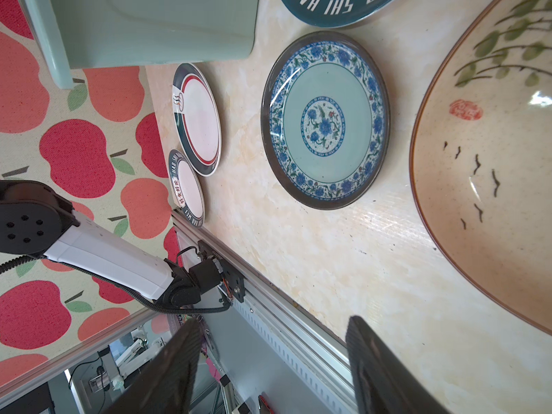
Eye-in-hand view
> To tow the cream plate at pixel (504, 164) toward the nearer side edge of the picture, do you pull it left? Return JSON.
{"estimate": "no"}
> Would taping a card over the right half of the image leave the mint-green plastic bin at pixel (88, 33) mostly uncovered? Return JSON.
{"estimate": "yes"}
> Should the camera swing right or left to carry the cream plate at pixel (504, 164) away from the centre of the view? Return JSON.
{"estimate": "left"}
